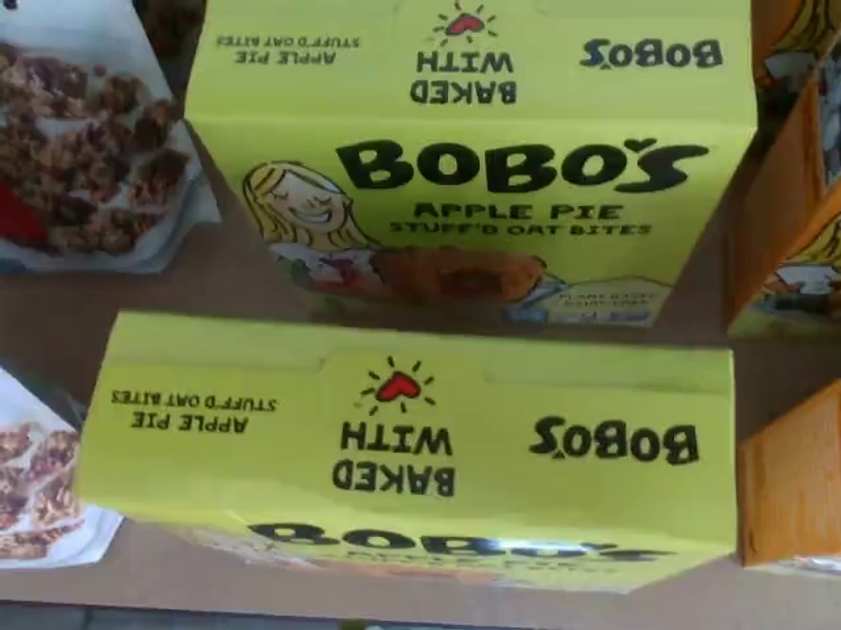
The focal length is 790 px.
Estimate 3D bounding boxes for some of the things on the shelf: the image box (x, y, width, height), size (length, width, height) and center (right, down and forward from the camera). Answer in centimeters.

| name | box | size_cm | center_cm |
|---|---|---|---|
| yellow-green snack box | [76, 314, 660, 278] | [15.3, 5.6, 15.3] | [0.2, 5.6, 25.9] |

